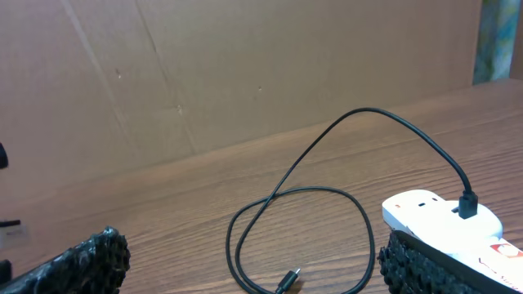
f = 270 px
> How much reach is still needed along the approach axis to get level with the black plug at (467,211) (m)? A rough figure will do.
approximately 0.11 m
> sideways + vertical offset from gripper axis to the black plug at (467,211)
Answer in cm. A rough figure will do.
right 18 cm and down 8 cm
